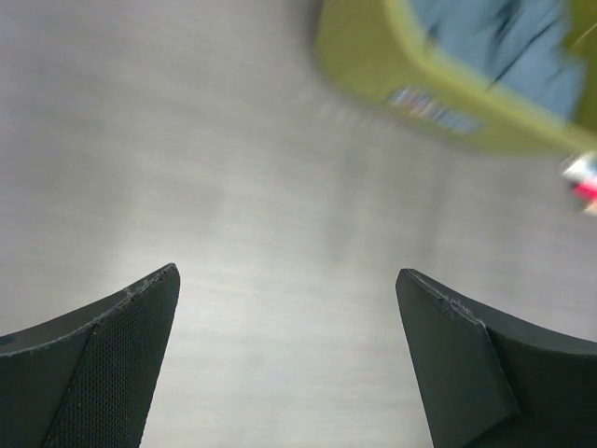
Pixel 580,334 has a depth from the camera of 67.5 cm.
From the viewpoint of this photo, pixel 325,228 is 44.7 cm away.
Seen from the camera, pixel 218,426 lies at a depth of 41.2 cm.
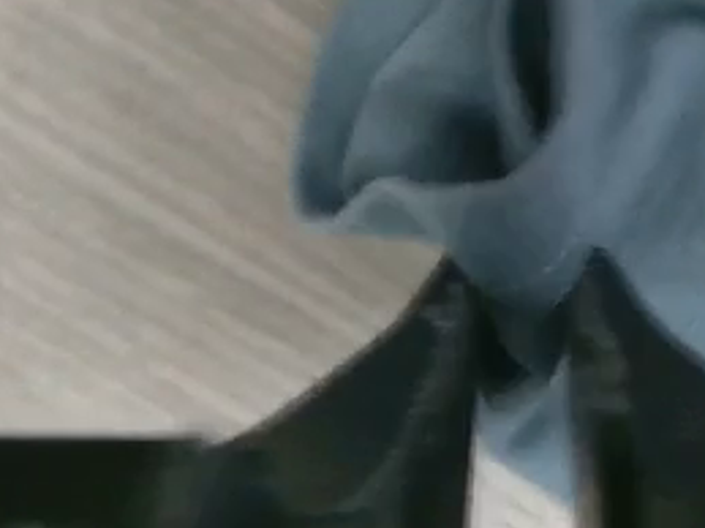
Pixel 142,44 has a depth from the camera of 14.4 cm.
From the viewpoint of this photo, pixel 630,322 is 11.0 cm away.
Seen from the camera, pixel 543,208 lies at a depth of 13.7 cm.
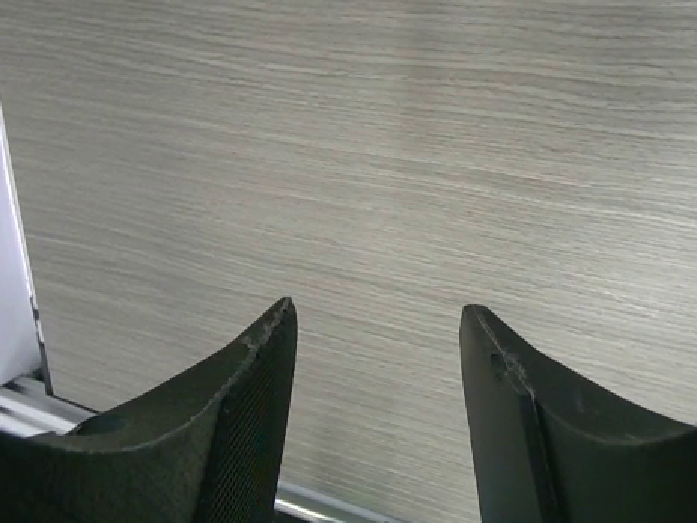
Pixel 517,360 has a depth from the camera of 10.2 cm.
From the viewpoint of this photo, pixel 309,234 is 32.4 cm away.
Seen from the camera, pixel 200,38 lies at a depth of 30.7 cm.
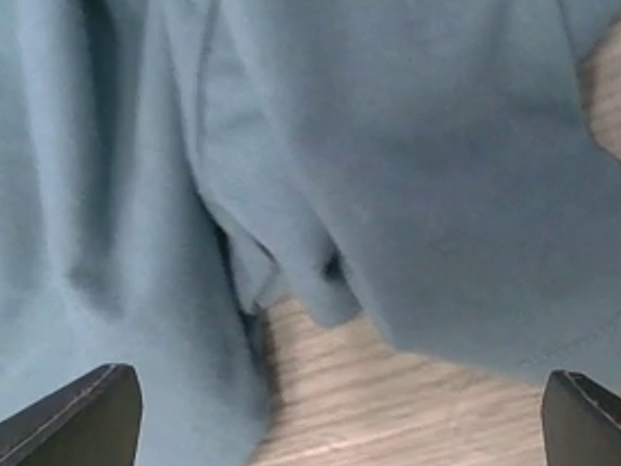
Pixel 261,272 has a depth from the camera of 21.0 cm.
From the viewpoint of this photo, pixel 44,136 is 19.7 cm away.
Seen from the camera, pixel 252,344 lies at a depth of 22.3 cm.
